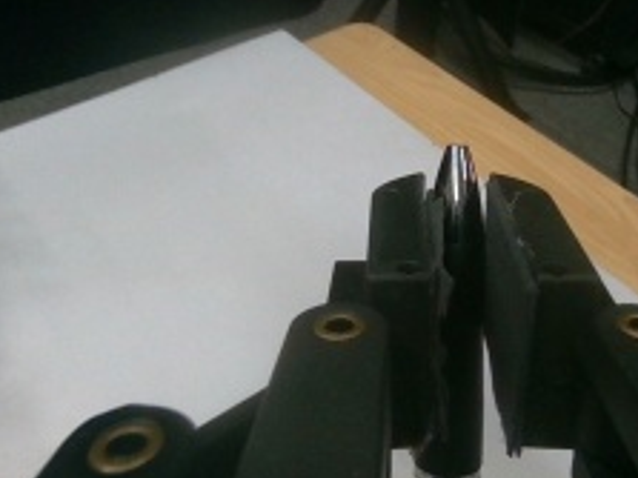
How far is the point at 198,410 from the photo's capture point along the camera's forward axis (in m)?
0.326

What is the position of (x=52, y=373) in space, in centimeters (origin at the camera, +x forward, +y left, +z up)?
(34.3, 13.5, -6.8)

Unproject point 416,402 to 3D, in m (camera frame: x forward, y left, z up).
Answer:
(0.083, -0.013, -0.021)

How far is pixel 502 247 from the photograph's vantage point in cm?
8.7

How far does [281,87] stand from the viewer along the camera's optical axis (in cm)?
50.4

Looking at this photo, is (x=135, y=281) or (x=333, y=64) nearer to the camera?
(x=135, y=281)

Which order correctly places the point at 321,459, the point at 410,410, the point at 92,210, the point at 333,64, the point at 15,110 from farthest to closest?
the point at 15,110, the point at 333,64, the point at 92,210, the point at 410,410, the point at 321,459

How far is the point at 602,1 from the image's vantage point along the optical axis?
4.229 feet

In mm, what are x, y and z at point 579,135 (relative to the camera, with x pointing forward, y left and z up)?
(1413, -622, 245)

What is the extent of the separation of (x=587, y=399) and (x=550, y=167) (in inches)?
16.88

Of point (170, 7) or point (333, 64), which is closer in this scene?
point (333, 64)

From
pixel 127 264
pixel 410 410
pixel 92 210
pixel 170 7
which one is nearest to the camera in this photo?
pixel 410 410

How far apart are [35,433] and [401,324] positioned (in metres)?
0.295

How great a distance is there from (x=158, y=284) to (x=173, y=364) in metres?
0.055

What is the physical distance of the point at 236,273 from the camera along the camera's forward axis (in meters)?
0.381

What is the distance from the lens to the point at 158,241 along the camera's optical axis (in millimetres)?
400

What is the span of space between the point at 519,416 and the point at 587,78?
1.656 metres

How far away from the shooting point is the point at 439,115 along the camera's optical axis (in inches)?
20.05

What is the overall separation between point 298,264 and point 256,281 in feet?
0.091

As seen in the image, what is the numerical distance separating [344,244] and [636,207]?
22.4 cm

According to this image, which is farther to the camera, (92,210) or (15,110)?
(15,110)

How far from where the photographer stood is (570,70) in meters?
1.552

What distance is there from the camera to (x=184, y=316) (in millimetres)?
364
